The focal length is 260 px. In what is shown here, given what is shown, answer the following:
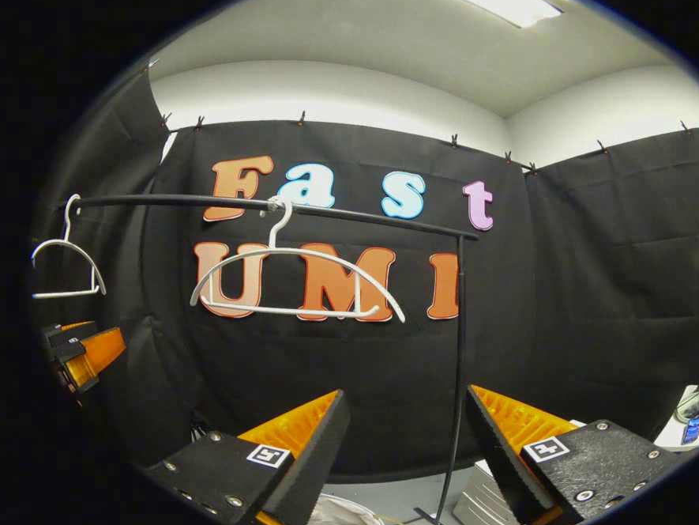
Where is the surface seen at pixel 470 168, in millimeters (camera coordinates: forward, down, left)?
(1206, -610, -648)

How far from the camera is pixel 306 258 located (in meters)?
1.022

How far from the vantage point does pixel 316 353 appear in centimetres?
97.3

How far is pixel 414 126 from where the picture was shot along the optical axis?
1.740m

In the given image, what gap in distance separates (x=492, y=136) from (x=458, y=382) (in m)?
2.526

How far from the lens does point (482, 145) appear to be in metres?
1.879

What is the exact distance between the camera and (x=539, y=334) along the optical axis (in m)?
1.067

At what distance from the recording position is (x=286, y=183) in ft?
3.389

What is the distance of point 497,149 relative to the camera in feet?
6.286

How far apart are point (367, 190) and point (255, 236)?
0.537m

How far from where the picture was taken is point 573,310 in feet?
2.948

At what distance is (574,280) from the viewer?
3.026ft

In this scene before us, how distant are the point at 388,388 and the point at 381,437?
304 mm

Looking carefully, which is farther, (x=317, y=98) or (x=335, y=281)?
(x=317, y=98)

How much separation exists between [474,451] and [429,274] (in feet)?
3.743

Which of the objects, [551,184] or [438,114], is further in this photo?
[438,114]

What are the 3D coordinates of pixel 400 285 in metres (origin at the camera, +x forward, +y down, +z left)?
(1.061, 0.110, -0.219)

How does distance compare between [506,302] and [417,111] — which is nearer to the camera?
[506,302]

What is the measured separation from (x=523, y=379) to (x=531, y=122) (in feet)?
8.531

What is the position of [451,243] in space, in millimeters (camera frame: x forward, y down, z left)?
(1132, -109, -483)

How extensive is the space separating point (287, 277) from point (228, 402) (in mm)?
712
